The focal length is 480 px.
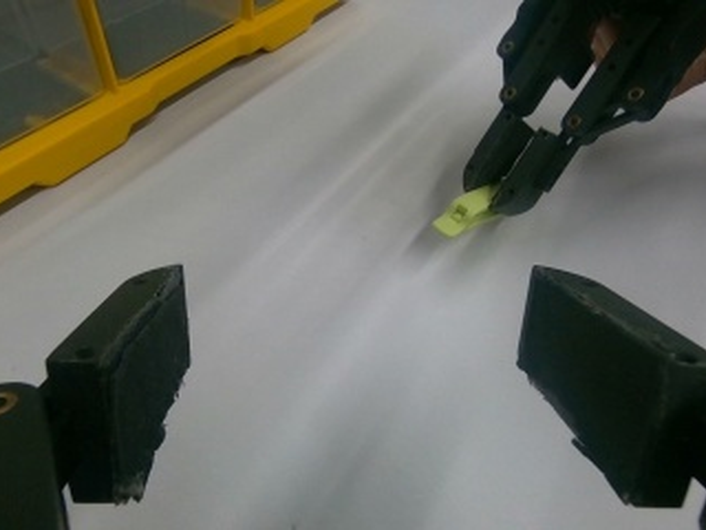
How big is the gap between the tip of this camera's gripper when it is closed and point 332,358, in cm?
9.4

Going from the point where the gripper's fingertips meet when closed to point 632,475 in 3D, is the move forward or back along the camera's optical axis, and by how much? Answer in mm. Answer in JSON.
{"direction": "back", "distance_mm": 39}

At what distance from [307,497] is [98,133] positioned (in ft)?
0.716

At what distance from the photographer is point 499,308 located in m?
0.228

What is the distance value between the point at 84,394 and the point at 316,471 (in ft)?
0.412

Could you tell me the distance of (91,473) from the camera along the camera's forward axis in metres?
0.066

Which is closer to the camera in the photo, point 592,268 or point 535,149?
point 535,149

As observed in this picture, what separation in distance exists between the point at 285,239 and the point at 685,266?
0.673 ft

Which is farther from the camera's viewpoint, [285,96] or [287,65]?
[287,65]

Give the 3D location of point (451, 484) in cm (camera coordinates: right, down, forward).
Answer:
(3.5, 7.9, 17.6)

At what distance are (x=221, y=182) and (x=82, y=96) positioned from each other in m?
0.090

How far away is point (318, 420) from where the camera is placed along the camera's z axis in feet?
0.606

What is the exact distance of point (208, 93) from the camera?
31.5cm

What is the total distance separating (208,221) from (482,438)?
16.2 cm

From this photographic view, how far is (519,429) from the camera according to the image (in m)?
0.192

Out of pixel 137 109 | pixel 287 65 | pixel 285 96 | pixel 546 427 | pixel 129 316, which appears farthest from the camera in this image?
pixel 287 65

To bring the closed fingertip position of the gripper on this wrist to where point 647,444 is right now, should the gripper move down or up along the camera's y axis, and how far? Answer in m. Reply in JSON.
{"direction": "down", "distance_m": 0.018}

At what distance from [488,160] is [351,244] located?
7.7 centimetres

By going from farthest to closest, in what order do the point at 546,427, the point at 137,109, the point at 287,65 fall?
the point at 287,65 → the point at 137,109 → the point at 546,427

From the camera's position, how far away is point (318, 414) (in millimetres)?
186

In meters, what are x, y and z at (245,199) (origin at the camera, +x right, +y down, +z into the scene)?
(-0.058, -0.035, 0.256)

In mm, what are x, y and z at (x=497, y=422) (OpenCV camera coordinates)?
(56, 62, 193)

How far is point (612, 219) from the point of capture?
0.905 feet

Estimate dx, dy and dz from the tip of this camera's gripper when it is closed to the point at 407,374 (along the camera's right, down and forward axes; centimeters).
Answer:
(2.2, 3.8, 8.8)

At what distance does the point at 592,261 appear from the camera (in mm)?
254

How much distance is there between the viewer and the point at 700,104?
363 millimetres

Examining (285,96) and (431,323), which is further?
(285,96)
